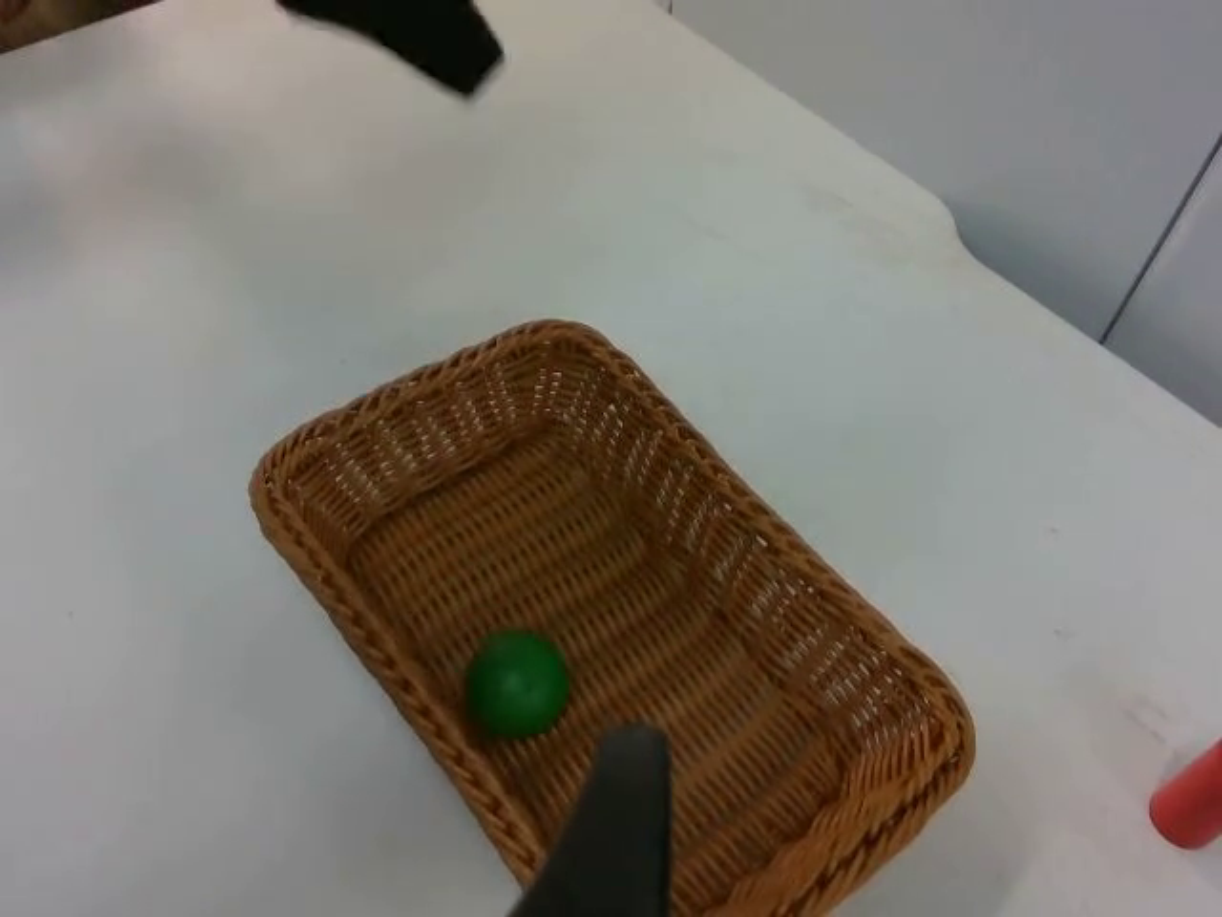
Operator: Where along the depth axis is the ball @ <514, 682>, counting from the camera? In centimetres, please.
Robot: The distance from the camera to the ball @ <514, 682> is 48.3 cm.
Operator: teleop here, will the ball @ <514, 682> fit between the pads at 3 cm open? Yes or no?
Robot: No.
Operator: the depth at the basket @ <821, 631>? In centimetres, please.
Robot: In this image, the depth of the basket @ <821, 631> is roughly 51.4 cm.
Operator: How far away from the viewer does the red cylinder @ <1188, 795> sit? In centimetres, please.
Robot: The red cylinder @ <1188, 795> appears at a camera distance of 49.6 cm.
